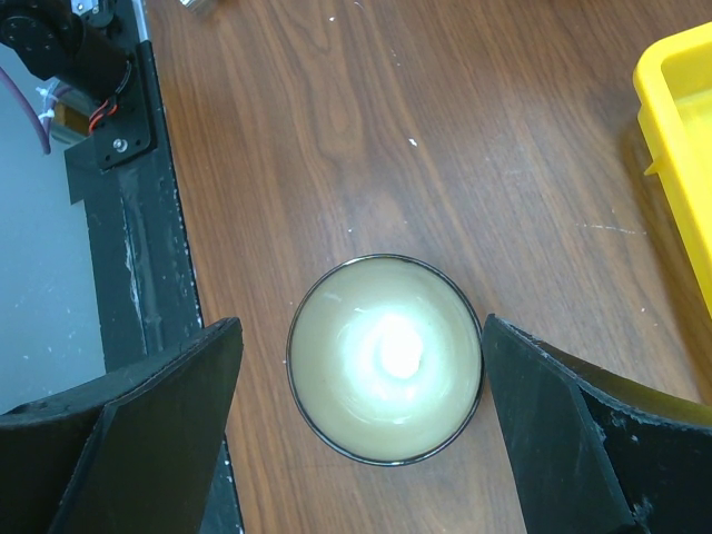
> Based on this wrist cam shot, is the yellow tray at column 673, row 72 left of where the TCP is now?
No.
> What is the remaining forward travel for the fingers to reach the yellow tray at column 673, row 72? Roughly is fine. Answer in a sentence.
Counting only the direction the gripper points, the yellow tray at column 673, row 72 is ahead of the jaw tips by 185 millimeters.
